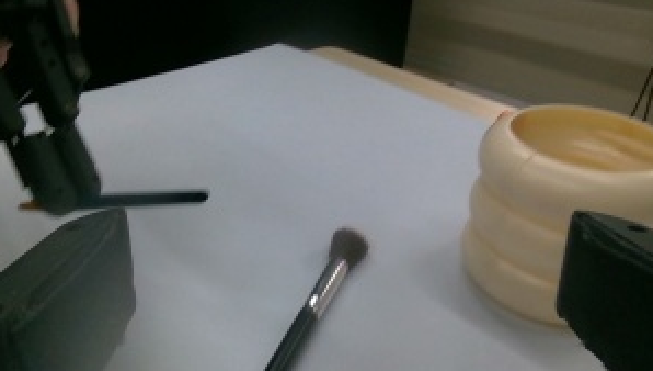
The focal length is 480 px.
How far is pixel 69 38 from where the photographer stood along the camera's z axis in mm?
232

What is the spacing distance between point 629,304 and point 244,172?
0.363m

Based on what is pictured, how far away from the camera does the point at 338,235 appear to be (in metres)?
0.319

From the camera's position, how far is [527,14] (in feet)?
4.967

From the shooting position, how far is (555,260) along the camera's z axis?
248 millimetres

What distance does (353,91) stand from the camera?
22.72 inches

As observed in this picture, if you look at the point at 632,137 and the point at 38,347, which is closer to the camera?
the point at 38,347

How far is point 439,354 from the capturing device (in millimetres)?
258

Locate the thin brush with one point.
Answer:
[150,198]

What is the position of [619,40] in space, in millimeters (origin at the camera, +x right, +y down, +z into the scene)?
(806, -399, 1359)

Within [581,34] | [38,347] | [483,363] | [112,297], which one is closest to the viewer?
[38,347]

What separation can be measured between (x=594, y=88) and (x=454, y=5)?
21.06 inches

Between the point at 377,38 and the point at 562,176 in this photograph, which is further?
the point at 377,38

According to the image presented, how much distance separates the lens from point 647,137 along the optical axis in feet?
0.871

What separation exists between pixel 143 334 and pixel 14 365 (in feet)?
0.753

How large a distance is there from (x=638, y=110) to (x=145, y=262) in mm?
1500

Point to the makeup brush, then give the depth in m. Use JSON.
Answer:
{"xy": [303, 323], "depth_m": 0.262}

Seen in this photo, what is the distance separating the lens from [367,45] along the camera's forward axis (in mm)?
1382

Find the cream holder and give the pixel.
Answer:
(583, 203)

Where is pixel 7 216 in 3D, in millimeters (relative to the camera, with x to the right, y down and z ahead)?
(-250, 24, 358)
